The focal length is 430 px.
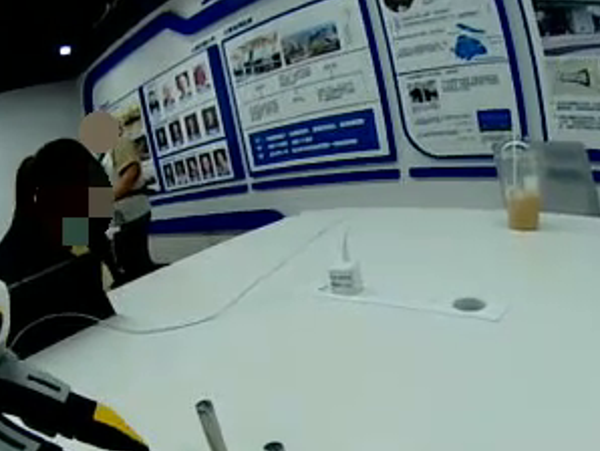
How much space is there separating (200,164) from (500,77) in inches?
95.17

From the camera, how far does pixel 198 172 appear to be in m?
3.506

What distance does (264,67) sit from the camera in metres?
2.751

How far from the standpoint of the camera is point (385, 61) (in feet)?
7.307

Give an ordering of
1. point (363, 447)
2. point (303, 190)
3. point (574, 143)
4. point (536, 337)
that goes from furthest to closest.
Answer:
point (303, 190) > point (574, 143) > point (536, 337) > point (363, 447)

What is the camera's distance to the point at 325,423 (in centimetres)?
29.7

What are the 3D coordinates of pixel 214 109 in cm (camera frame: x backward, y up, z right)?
(-316.6, 92.0, -63.9)

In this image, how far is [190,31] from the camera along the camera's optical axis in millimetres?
3083

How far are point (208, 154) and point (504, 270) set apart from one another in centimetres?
303.9

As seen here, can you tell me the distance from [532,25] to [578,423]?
2053mm

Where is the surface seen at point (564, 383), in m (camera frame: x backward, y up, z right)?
(-0.284, -0.116, 0.224)

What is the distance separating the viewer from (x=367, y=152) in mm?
2483

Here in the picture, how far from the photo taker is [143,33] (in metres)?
3.458

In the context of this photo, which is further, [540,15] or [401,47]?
[401,47]

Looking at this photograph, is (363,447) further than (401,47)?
No

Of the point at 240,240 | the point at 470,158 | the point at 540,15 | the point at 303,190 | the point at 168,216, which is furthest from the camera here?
the point at 168,216

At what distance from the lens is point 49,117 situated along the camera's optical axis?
4240 mm

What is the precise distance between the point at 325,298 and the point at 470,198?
1850 mm

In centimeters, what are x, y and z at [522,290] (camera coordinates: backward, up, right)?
(-47.9, -6.8, 28.2)

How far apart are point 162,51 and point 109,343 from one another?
343.4cm

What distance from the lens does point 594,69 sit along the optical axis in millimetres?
1533

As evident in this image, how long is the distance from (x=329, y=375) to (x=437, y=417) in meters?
0.116
